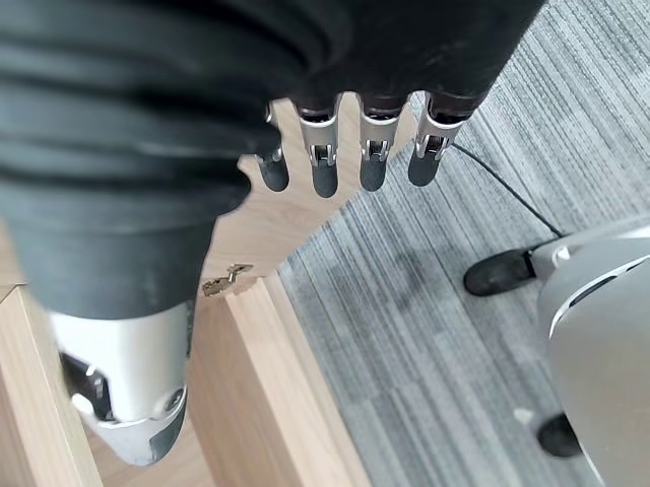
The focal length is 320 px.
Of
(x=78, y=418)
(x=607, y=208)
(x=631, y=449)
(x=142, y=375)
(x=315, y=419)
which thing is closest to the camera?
(x=142, y=375)

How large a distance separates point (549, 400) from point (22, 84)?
2.336ft

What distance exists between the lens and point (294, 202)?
50.5cm

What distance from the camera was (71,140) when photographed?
43 millimetres

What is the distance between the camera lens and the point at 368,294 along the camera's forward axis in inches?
25.66

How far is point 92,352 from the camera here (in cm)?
6.2

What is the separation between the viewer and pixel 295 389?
0.649 metres

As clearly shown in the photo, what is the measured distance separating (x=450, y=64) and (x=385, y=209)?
57.3 cm

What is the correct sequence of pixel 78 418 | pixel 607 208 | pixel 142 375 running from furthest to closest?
1. pixel 607 208
2. pixel 78 418
3. pixel 142 375

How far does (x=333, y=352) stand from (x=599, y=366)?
21.20 inches

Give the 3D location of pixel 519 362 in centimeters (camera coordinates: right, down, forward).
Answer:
(36.4, 18.2, 54.9)

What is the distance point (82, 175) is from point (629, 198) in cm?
69.5

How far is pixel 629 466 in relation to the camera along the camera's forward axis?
0.144 metres

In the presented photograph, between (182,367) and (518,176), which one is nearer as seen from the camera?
(182,367)

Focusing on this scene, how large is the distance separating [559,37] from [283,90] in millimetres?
706

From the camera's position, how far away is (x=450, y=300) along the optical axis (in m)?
0.591

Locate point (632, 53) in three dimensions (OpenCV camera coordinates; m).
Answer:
(0.508, -0.322, 0.480)

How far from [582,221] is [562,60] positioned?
0.886ft

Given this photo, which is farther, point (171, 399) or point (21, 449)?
point (21, 449)

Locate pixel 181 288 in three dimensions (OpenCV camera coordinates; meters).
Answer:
(-0.026, 0.006, 0.066)

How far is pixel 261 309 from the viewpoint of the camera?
26.43 inches

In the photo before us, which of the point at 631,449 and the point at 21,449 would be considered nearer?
the point at 631,449

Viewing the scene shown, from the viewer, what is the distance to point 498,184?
1.829 ft
